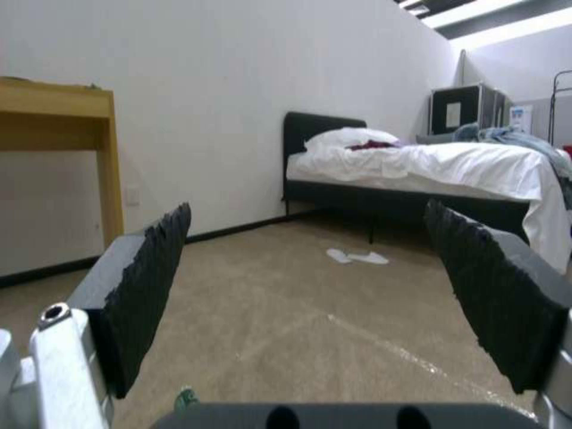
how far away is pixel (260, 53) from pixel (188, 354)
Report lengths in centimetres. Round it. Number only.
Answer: 212
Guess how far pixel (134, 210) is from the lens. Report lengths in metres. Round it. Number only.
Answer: 2.01
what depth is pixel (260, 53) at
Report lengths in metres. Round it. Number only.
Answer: 2.59
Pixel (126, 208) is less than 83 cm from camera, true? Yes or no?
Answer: no
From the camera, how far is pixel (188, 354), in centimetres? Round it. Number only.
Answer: 105
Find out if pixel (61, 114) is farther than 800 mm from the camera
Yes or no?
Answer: yes
